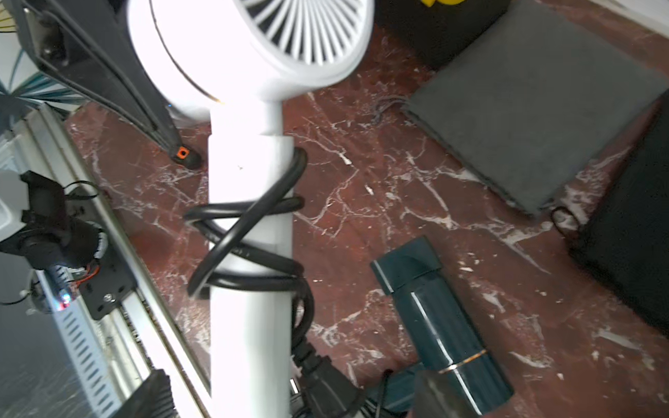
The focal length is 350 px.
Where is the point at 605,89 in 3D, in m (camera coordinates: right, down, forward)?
(0.338, -0.143, 0.480)

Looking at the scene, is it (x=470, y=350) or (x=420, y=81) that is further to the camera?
(x=420, y=81)

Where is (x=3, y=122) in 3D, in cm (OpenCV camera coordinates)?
(-60.4, -14.6, 55.2)

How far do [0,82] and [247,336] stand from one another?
27.40 inches

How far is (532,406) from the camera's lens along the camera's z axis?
387 millimetres

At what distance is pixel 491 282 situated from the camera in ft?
1.395

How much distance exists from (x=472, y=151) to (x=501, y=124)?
53mm

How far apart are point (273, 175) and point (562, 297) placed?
40.4 cm

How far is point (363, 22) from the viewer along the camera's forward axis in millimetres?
120

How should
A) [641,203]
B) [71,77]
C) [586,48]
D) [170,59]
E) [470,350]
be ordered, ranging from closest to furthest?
1. [170,59]
2. [71,77]
3. [470,350]
4. [641,203]
5. [586,48]

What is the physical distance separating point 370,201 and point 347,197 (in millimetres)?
31

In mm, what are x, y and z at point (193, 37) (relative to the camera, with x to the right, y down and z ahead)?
(-44, -49, 99)

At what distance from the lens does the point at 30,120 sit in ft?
1.869

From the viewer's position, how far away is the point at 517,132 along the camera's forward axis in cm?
47.4

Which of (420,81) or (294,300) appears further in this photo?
(420,81)

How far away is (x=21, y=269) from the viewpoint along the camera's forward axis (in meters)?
0.478

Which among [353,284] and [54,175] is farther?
[54,175]

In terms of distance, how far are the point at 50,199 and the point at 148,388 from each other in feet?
1.355

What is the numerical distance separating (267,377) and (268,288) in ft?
0.131

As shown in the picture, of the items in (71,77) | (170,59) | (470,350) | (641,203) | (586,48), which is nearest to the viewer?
(170,59)

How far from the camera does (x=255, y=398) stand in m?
0.146

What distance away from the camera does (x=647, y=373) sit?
389 mm

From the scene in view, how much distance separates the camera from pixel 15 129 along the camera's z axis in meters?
0.565
